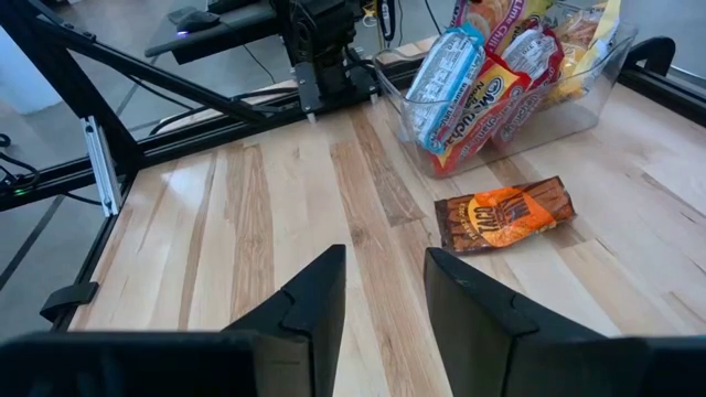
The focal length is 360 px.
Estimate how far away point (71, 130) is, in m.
2.98
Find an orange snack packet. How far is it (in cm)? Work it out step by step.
Location: (505, 213)
Endpoints: (441, 230), (571, 203)
Size in the image = √((571 - 441)² + (230 - 203)²) = 133 px
Physical size ≈ 11.9 cm
Depth = focal length × physical size / size in the image = 360 × 11.9 / 133 = 32.2 cm
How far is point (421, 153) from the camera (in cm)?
41.0
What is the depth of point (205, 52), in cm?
94.3
